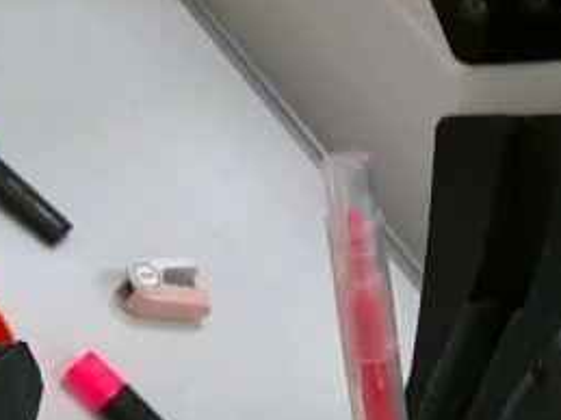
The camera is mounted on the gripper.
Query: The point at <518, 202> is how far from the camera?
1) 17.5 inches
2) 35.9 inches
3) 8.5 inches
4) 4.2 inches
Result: 3
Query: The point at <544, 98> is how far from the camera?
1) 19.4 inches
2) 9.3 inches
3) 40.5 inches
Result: 2
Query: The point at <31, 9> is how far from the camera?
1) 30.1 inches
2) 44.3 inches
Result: 1
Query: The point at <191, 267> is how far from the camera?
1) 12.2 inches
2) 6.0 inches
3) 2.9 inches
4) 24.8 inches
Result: 4
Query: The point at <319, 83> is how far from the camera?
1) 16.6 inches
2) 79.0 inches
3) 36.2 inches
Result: 3
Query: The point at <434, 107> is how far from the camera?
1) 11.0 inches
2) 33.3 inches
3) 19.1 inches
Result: 2
